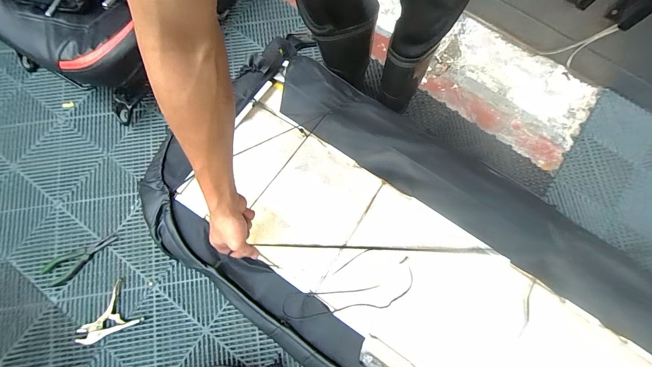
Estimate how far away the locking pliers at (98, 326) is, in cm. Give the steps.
Opposite edges: (120, 279), (75, 342)
True size across the view ≈ 21.4 cm
Size in pixels = √((120 − 75)² + (342 − 279)²) = 77 px
Focal length ≈ 290 px
Distance = focal length × true size / size in pixels = 290 × 21.4 / 77 = 80.6 cm
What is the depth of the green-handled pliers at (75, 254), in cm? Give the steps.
Opposite edges: (46, 286), (115, 232)
True size across the view ≈ 25.1 cm
Size in pixels = √((115 − 46)² + (286 − 232)²) = 88 px
Distance = focal length × true size / size in pixels = 290 × 25.1 / 88 = 82.7 cm
